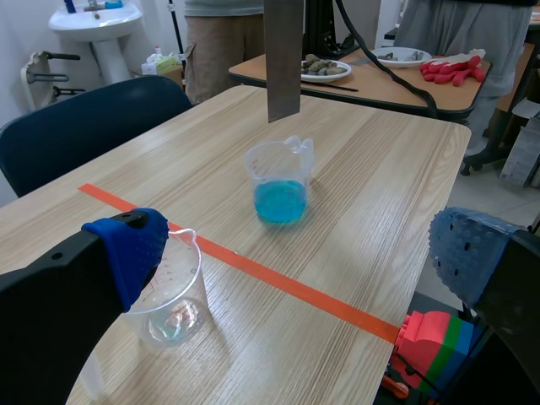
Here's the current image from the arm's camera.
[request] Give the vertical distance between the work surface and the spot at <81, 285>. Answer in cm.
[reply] It's 24.9 cm up.
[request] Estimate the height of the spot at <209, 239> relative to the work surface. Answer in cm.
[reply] Its height is 0.0 cm.
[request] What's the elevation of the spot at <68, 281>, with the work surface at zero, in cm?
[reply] Its height is 25.3 cm.
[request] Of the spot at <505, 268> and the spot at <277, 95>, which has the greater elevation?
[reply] It's the spot at <505, 268>.
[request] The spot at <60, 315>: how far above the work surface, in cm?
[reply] Its height is 24.8 cm.
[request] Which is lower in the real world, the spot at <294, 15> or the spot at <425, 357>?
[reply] The spot at <425, 357> is lower.
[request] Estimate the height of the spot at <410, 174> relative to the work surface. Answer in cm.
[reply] It's 0.0 cm up.
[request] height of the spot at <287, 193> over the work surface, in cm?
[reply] Its height is 5.3 cm.
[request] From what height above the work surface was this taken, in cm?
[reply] It's 31.0 cm up.
